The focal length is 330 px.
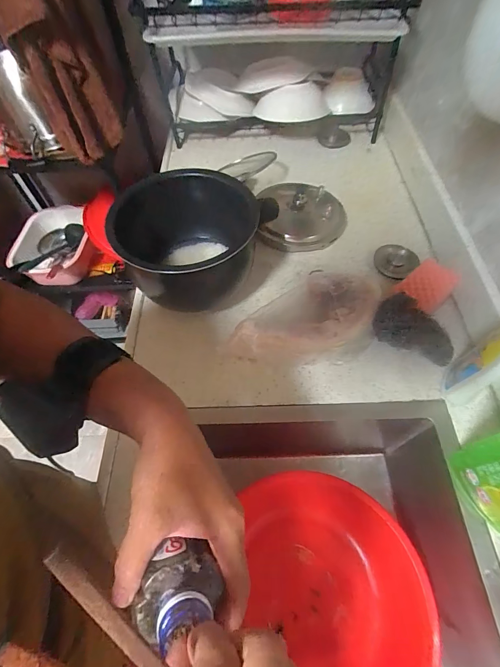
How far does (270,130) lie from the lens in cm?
87.0

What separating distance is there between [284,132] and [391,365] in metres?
0.68

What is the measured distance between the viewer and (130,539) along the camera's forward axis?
0.20 metres

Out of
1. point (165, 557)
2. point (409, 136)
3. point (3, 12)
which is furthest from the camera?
point (409, 136)

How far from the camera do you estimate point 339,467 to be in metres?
0.66

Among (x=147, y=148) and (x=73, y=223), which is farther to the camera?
(x=73, y=223)

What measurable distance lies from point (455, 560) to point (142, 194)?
0.90 meters

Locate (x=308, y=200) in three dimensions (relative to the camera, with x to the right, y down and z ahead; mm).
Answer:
(124, -280, 696)

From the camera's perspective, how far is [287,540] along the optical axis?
0.60 metres

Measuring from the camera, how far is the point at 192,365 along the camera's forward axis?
0.55 m

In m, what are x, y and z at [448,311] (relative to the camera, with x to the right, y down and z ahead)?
(0.362, -0.040, 0.603)

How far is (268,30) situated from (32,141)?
20.91 inches

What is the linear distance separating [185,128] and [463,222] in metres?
0.72

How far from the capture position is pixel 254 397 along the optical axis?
509mm

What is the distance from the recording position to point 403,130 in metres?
0.83

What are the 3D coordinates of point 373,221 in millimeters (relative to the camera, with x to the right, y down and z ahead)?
(273, -247, 733)

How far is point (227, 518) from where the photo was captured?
217mm

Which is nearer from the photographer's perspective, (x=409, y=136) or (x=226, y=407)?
(x=226, y=407)

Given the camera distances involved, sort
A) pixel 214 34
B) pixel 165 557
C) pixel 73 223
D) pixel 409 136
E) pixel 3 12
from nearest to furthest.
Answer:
pixel 165 557 → pixel 3 12 → pixel 214 34 → pixel 409 136 → pixel 73 223

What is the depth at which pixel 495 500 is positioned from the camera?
0.39m

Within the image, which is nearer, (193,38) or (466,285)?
(466,285)

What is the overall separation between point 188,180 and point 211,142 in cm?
43.3

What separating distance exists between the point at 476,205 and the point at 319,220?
27.5 centimetres
